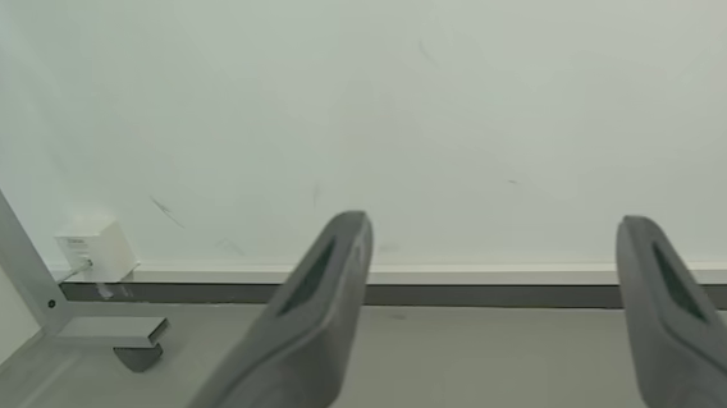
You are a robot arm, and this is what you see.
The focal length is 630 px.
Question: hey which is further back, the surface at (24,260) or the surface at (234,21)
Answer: surface at (24,260)

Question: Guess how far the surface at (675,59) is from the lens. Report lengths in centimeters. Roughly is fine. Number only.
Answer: 60

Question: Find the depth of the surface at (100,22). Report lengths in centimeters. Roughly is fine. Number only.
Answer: 88

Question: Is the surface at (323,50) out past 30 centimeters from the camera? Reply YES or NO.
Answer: YES

